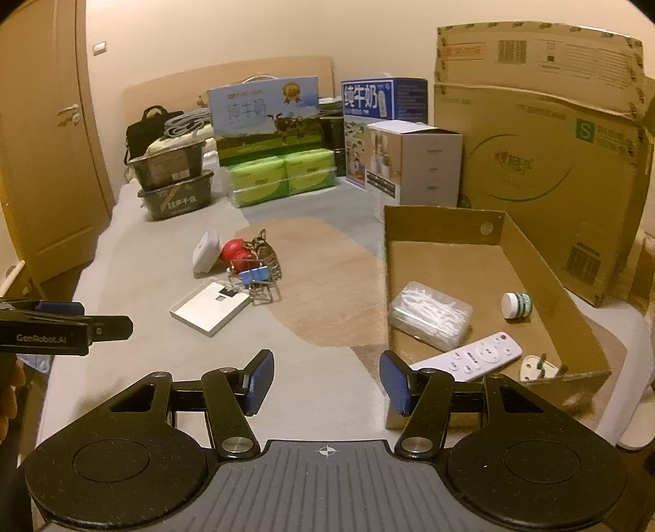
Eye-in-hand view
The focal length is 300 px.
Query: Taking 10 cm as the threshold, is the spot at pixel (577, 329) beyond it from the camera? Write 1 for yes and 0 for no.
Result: 1
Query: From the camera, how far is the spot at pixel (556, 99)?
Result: Approximately 26.7 cm.
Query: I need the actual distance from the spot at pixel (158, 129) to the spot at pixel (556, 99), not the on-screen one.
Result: 165.6 cm
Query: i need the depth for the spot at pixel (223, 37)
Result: Its depth is about 127.8 cm.
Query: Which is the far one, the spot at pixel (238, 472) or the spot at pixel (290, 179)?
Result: It would be the spot at pixel (290, 179).
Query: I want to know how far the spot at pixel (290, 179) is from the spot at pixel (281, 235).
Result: It's about 21.7 cm.
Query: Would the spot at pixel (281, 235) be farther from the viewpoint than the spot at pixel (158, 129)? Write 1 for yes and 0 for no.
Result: 0
